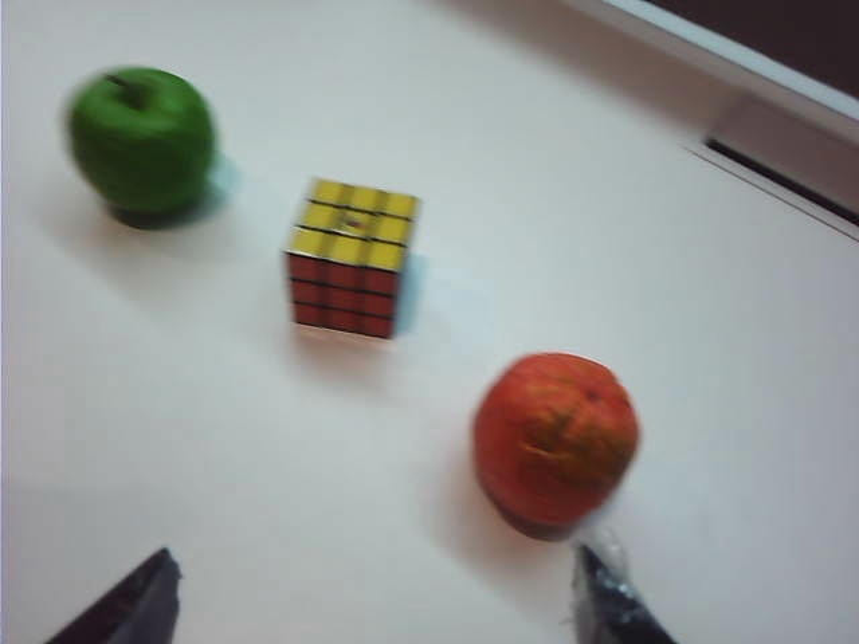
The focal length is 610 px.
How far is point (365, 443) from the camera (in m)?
0.311
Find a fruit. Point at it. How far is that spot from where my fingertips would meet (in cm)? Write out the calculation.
Where the fingertips would meet: pixel (380, 557), depth ≈ 9.6 cm
Fruit: pixel (141, 130), depth ≈ 34.9 cm
Forward = object depth - fingertip depth = 34.9 - 9.6 = 25.3 cm
Right of the fingertips ≈ -15.9 cm
Down from the fingertips ≈ -14.5 cm
Straight-line distance = √(forward² + right² + down²) = √(25.3² + (-15.9)² + (-14.5)²) = 33.2 cm
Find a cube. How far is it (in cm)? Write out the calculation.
Pixel: (346, 242)
Edges: (331, 328), (357, 186)
Span in pixels = √((357 - 331)² + (328 - 186)²) = 144 px
Physical span ≈ 8.2 cm
Depth = focal length · physical span / span in pixels = 610 · 8.2 / 144 = 34.7 cm
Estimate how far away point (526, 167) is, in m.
0.480
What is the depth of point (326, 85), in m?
0.536
